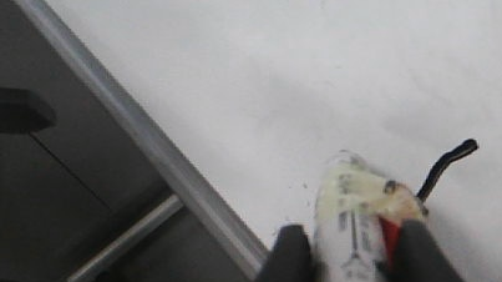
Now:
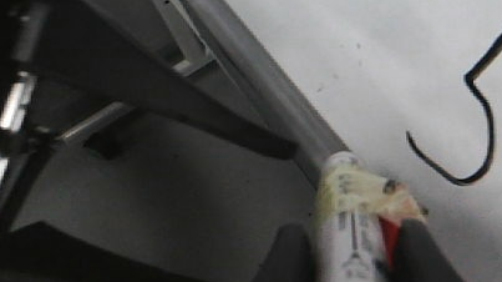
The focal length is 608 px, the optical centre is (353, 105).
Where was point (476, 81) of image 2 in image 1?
hidden
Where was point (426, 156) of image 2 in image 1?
out of view
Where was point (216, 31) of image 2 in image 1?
[173, 182]
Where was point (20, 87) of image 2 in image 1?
moved
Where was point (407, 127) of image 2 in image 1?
hidden
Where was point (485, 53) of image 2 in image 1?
[425, 185]
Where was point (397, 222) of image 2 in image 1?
on the gripper
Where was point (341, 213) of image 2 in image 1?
moved
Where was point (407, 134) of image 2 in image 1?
hidden
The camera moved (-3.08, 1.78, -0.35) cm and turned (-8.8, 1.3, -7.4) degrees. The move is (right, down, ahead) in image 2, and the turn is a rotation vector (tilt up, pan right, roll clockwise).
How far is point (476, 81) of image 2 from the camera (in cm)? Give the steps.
Same point in image 1: hidden, so can't triangulate
Depth ≈ 24.0 cm
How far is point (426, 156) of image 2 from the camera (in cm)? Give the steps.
Same point in image 1: out of view, so can't triangulate
Depth ≈ 26.0 cm
